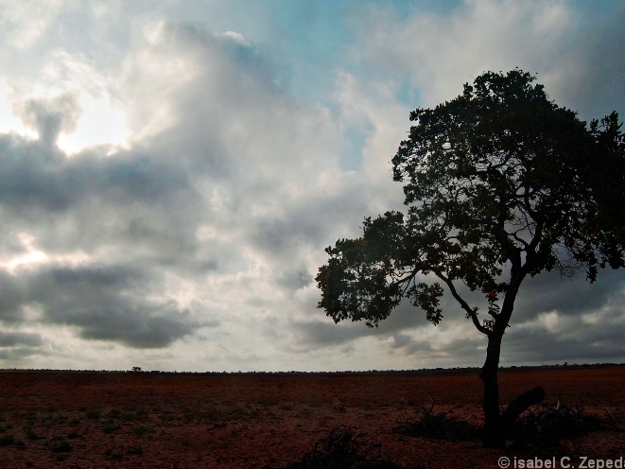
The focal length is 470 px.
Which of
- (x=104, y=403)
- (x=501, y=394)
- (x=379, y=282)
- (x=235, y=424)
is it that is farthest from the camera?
(x=501, y=394)

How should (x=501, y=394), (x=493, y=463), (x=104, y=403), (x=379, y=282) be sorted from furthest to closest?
(x=501, y=394) > (x=104, y=403) > (x=379, y=282) > (x=493, y=463)

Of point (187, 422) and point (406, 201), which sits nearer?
point (406, 201)

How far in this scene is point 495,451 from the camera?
16396mm

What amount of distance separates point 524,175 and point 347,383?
193 ft

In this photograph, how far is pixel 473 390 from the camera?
53.6m

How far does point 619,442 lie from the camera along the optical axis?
17822mm

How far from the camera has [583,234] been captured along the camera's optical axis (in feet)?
54.2

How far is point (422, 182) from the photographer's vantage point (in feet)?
60.6

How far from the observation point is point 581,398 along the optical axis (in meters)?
42.2

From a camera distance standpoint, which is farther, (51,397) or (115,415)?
(51,397)

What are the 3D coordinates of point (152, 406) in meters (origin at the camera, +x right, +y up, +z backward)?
(-12.70, -13.63, -37.16)

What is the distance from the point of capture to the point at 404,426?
2228 centimetres

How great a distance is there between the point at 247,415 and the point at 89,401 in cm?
1716

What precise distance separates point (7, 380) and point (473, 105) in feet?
235

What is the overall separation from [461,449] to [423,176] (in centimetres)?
993

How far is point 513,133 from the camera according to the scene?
54.9 feet

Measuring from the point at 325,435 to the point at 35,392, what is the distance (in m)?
37.5

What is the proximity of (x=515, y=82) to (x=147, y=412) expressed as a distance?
29678 millimetres

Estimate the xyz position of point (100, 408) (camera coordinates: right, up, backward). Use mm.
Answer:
(-15485, -12752, -34014)

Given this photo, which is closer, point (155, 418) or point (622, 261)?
point (622, 261)

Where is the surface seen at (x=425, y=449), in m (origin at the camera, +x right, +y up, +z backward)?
(4.05, -7.70, -17.22)

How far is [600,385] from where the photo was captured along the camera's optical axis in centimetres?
6023
